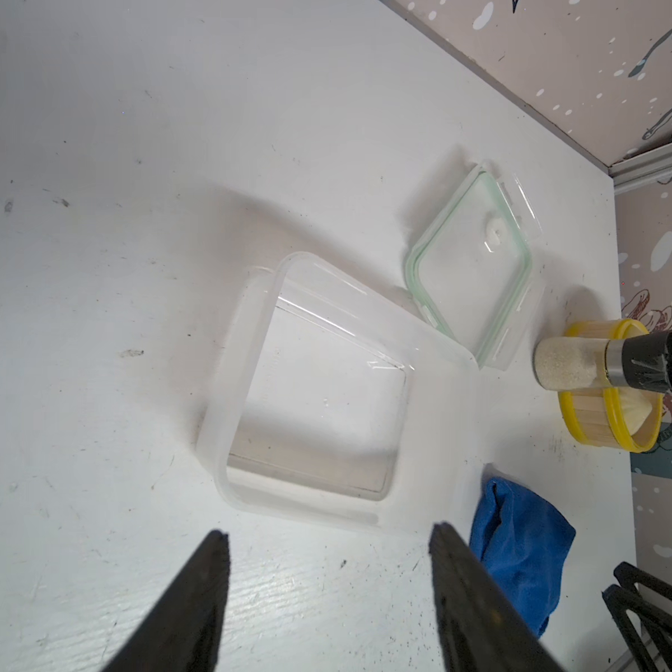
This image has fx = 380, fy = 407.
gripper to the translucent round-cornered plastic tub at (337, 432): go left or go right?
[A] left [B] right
[B]
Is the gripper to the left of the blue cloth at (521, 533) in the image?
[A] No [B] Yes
[B]
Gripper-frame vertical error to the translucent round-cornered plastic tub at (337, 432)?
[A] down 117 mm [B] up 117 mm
[A]
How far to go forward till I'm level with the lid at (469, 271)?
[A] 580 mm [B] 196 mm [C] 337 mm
[C]
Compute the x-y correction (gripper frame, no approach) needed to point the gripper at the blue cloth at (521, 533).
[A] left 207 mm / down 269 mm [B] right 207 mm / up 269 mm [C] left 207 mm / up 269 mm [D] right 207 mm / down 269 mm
[D]
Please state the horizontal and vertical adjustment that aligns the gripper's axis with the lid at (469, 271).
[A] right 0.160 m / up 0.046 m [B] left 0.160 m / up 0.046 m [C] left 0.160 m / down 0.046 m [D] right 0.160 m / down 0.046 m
[D]
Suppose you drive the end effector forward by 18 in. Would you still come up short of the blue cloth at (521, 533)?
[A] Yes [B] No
[B]
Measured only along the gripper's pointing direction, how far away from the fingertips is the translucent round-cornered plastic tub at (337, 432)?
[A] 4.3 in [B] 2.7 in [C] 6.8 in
[C]
